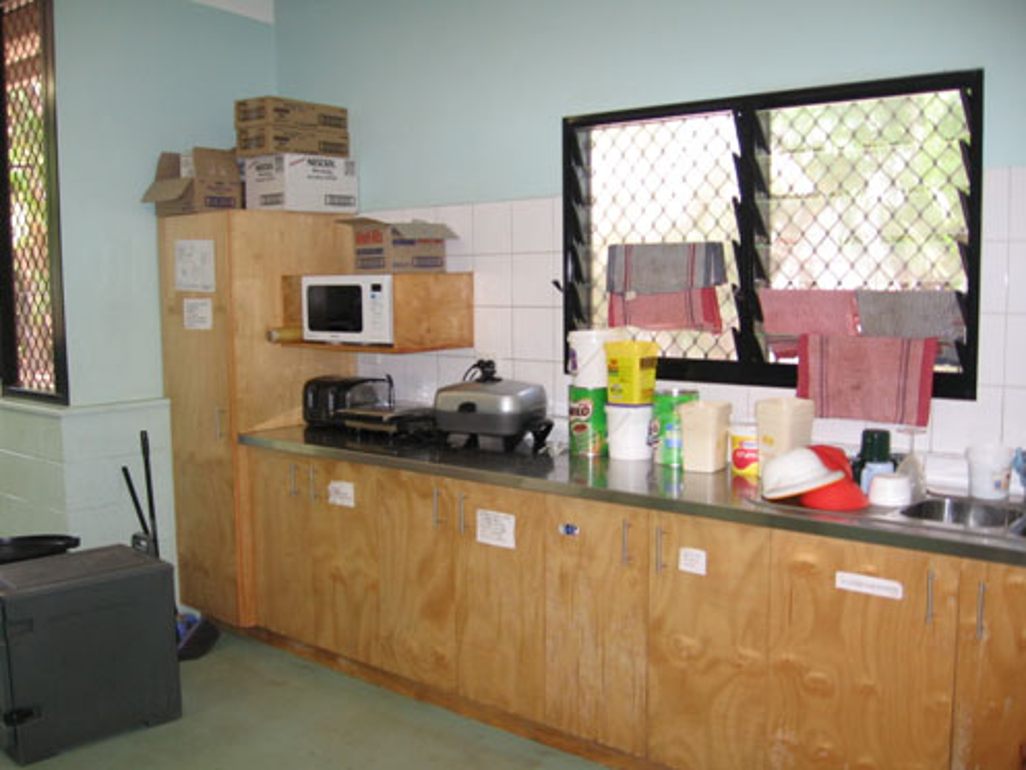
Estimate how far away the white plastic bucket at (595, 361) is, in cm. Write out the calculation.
Opposite edges: (566, 338), (626, 338)
Actual span ≈ 20.5 cm
Span in the image = 626 - 566 = 60 px
Focal length ≈ 960 px
Depth = focal length × actual span / span in the image = 960 × 20.5 / 60 = 328.0 cm
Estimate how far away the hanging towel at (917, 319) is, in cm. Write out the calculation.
Opposite edges: (858, 314), (963, 316)
Actual span ≈ 31.6 cm
Span in the image = √((963 - 858)² + (316 - 314)²) = 105 px
Depth = focal length × actual span / span in the image = 960 × 31.6 / 105 = 288.9 cm
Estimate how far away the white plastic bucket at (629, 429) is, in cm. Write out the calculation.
Opposite edges: (629, 405), (629, 461)
Actual span ≈ 18.7 cm
Span in the image = 461 - 405 = 56 px
Depth = focal length × actual span / span in the image = 960 × 18.7 / 56 = 320.6 cm
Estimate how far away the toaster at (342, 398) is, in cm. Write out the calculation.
Opposite edges: (301, 401), (394, 401)
Actual span ≈ 38.0 cm
Span in the image = 394 - 301 = 93 px
Depth = focal length × actual span / span in the image = 960 × 38.0 / 93 = 392.3 cm
